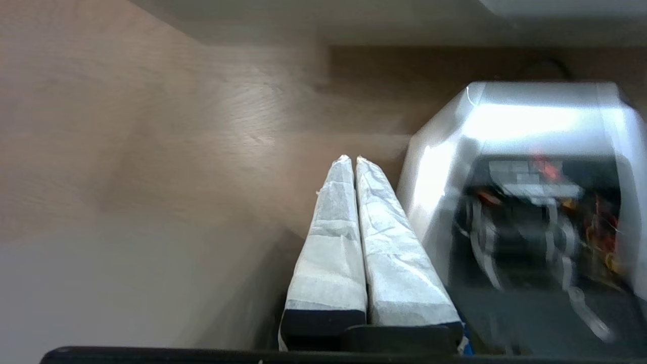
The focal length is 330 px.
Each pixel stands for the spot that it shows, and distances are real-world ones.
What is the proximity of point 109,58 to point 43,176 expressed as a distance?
0.448 m

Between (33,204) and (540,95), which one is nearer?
(540,95)

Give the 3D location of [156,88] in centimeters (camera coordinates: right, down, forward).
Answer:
(-45.6, -26.5, 87.8)

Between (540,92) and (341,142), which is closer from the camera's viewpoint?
(540,92)

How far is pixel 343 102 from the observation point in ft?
2.716

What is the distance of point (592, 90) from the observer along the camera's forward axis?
551mm

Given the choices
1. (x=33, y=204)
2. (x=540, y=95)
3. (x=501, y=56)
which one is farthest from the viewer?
(x=33, y=204)

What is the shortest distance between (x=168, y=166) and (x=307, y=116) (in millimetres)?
434

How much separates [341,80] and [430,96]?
0.223m

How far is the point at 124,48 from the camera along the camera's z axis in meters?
0.863

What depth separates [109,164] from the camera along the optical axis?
0.961 meters

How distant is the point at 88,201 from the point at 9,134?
12.41 inches

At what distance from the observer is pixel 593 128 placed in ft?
1.814

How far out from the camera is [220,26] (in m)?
0.820

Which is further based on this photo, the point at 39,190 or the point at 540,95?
the point at 39,190

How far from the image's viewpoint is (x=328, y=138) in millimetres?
856

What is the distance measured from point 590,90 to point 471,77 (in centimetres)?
26.9

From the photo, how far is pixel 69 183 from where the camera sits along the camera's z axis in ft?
3.262

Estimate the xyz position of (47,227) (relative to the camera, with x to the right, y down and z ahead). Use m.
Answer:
(-0.845, 0.125, 0.979)

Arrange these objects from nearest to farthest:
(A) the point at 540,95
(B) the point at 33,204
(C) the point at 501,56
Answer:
(A) the point at 540,95 < (C) the point at 501,56 < (B) the point at 33,204

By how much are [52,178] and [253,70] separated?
73.5cm

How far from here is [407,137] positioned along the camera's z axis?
0.835 meters

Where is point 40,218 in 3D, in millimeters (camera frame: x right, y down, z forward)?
(-872, 96, 987)
